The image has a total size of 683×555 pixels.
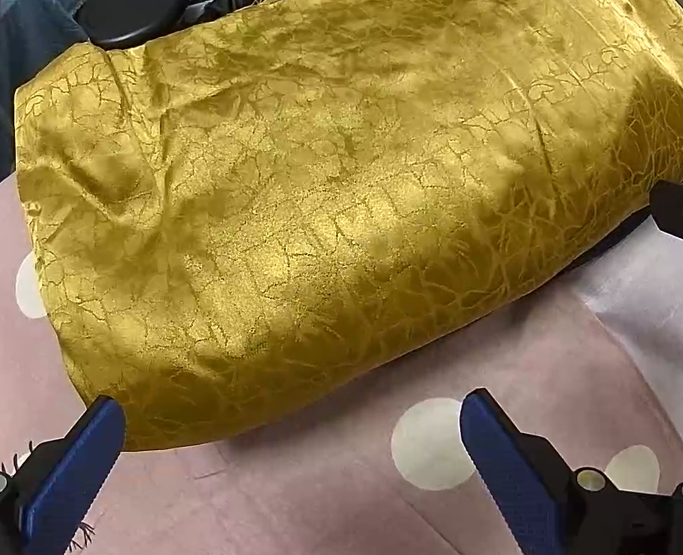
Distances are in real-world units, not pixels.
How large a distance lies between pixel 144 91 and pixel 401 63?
146mm

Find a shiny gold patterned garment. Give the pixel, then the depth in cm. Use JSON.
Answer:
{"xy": [349, 170], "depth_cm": 18.3}

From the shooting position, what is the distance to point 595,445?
271 millimetres

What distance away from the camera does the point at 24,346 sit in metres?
0.312

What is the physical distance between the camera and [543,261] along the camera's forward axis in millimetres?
192

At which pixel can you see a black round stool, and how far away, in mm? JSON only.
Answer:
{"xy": [134, 13], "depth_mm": 844}

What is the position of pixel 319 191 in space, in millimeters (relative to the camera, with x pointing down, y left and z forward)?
(-37, 9, 180)

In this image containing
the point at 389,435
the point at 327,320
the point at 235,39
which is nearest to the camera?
the point at 327,320

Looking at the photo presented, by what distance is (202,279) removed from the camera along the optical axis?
0.173 m

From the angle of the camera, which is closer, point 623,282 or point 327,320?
point 327,320

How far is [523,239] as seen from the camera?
185mm

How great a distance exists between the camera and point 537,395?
290 millimetres

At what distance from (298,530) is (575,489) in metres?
0.264

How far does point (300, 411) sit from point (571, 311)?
22.9cm

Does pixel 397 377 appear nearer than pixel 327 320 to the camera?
No

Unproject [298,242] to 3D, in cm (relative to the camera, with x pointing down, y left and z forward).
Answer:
(-1.4, 1.8, 17.3)

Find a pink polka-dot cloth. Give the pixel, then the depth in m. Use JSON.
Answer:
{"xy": [308, 512], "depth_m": 0.276}

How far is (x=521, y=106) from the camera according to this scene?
7.39 inches

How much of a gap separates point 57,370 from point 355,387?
0.264 metres

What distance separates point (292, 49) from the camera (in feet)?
0.709
